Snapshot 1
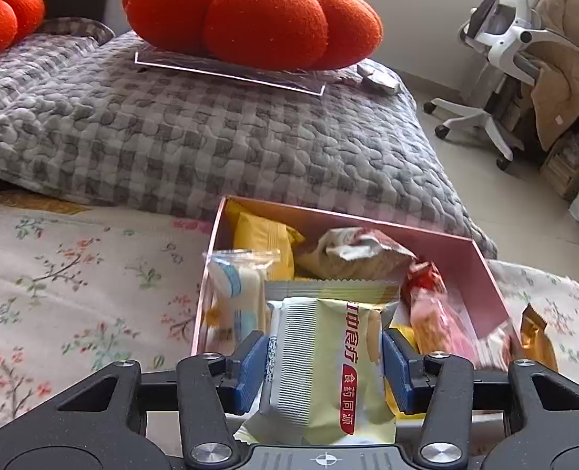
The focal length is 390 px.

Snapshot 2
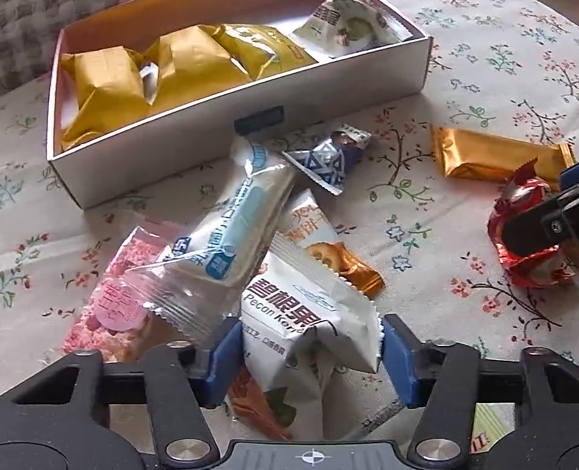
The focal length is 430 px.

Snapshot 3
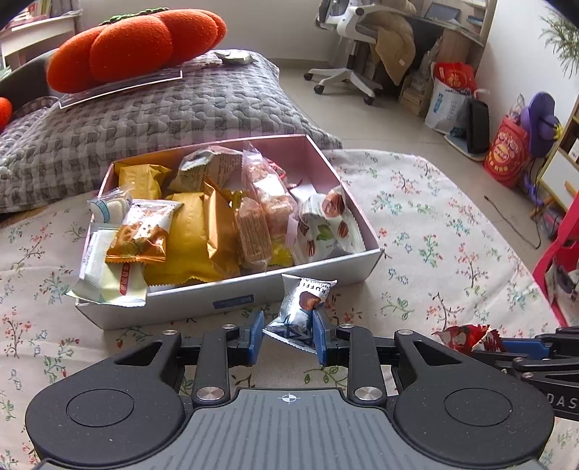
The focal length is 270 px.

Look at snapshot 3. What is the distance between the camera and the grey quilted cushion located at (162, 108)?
~12.0 inches

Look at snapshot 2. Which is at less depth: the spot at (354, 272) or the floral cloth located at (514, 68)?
the spot at (354, 272)

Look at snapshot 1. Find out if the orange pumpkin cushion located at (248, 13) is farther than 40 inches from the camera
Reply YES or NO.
NO

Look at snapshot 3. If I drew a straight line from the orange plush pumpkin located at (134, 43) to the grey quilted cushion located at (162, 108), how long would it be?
~5.2 inches

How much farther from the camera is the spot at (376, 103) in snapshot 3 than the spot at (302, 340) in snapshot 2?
55.7 inches

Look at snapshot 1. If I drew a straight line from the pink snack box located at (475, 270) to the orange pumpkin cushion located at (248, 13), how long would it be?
~13.9 inches

